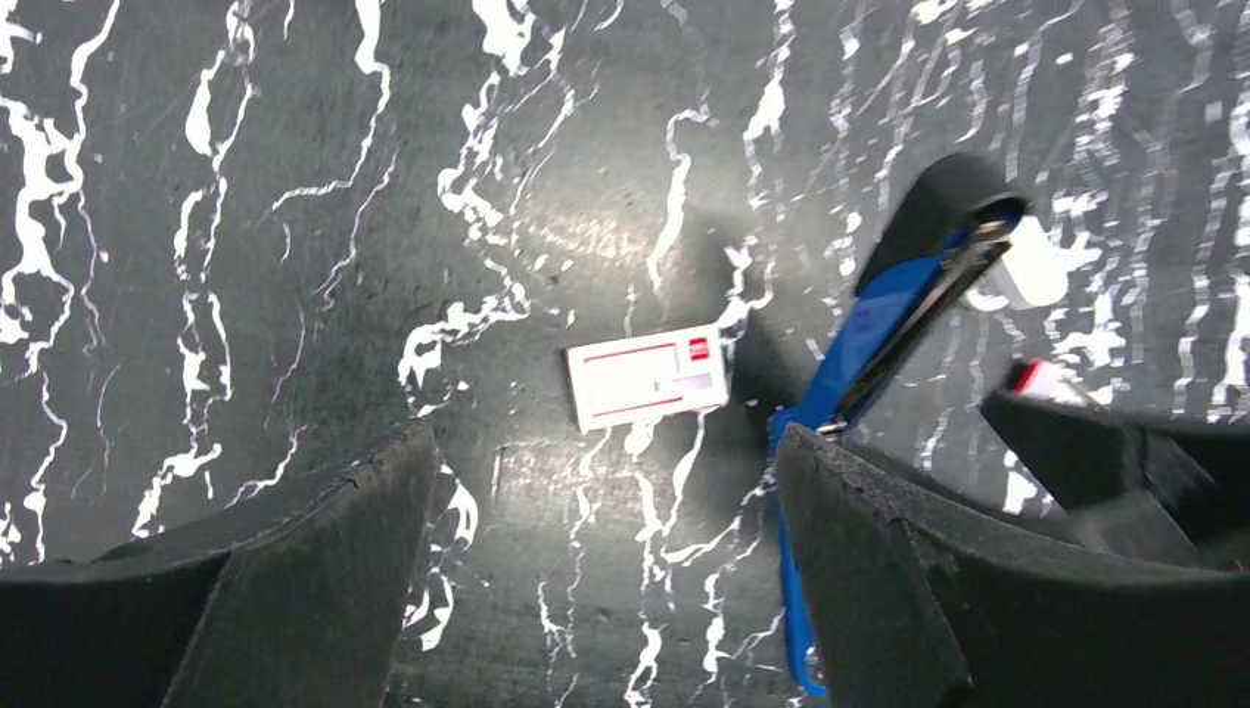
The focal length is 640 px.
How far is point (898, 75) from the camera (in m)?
0.309
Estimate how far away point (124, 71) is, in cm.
24.3
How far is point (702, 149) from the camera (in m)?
0.293
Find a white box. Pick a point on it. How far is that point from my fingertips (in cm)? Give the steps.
Where the fingertips would meet: at (603, 436), depth ~ 14.9 cm
White box: at (644, 376), depth ~ 28.2 cm
Ahead = object depth - fingertip depth = 28.2 - 14.9 = 13.3 cm
Right of the fingertips ~ 1.6 cm
Down from the fingertips ~ -1.0 cm
Straight-line distance = sqrt(ahead**2 + right**2 + down**2) = sqrt(13.3**2 + 1.6**2 + (-1.0)**2) = 13.4 cm
